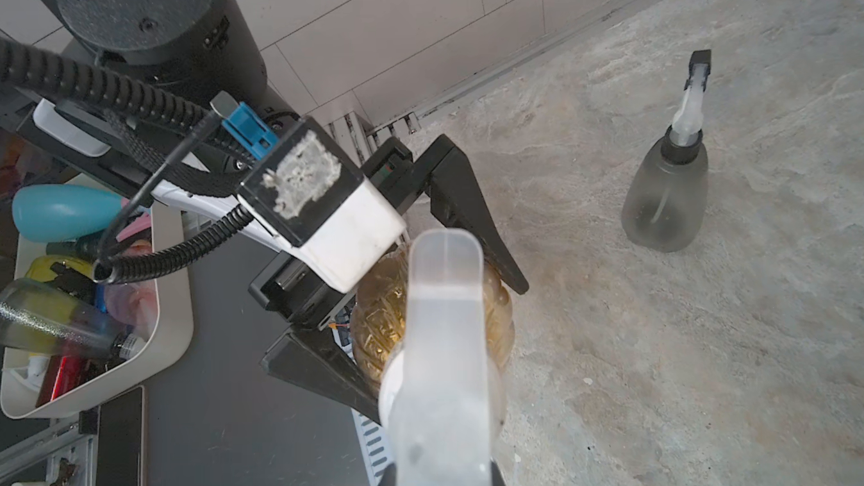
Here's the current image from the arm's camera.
how far from the white-and-black spray nozzle are the gripper tips right now
In millimetres, please.
Answer:
377
